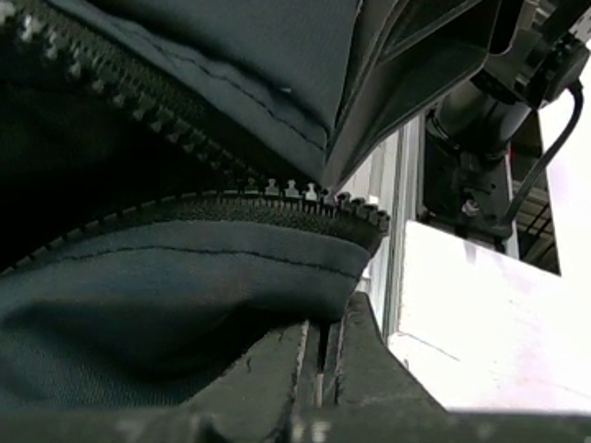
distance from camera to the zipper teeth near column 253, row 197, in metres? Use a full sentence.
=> In this image, the depth of the zipper teeth near column 253, row 197 is roughly 0.116 metres.
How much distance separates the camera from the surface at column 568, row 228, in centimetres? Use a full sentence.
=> The distance between the lens and the surface at column 568, row 228 is 48.7 centimetres.
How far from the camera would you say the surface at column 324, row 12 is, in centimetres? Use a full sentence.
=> The distance between the lens and the surface at column 324, row 12 is 12.8 centimetres.
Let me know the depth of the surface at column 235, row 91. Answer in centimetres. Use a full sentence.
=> The surface at column 235, row 91 has a depth from the camera of 11.4 centimetres.
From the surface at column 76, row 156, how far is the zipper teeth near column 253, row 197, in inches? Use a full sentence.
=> The straight-line distance between the surface at column 76, row 156 and the zipper teeth near column 253, row 197 is 1.6 inches.
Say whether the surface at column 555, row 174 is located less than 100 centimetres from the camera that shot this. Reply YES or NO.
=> YES
